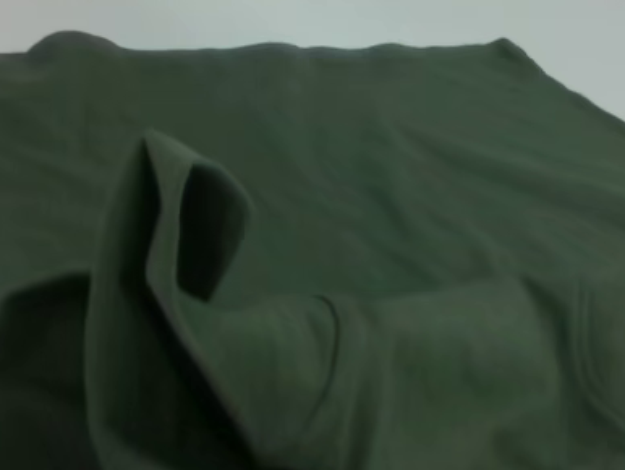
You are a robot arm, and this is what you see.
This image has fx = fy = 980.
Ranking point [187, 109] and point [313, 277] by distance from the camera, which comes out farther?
point [187, 109]
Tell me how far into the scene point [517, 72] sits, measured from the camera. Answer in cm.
67.0 cm
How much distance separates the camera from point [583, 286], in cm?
41.5 cm
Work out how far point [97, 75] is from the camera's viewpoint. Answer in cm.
48.1 cm
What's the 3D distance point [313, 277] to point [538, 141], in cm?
22.2 cm
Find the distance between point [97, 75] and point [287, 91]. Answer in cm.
10.4 cm
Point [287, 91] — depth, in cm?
53.2 cm
